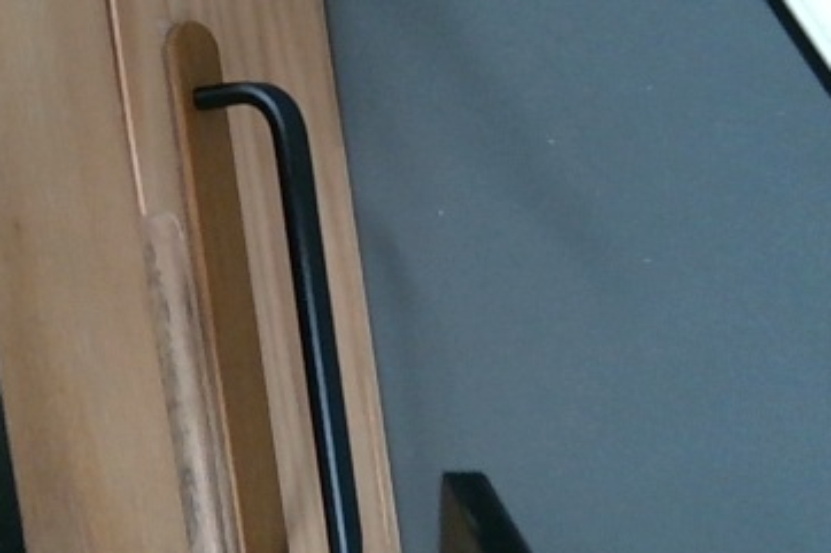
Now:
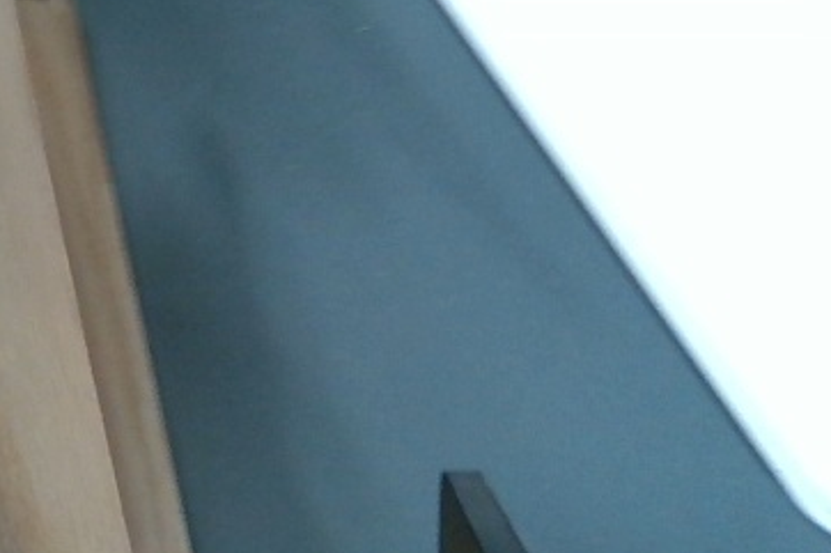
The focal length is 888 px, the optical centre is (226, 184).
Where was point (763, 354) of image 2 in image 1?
out of view
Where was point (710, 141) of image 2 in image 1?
out of view
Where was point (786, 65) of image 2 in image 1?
out of view
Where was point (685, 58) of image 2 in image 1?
out of view
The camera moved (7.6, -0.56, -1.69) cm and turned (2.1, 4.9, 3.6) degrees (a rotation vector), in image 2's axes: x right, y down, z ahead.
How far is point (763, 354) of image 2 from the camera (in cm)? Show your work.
In image 1: out of view, so can't triangulate
Depth by eye ≈ 31.8 cm
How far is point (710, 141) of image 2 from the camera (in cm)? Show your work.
In image 1: out of view, so can't triangulate
Depth by eye ≈ 31.7 cm
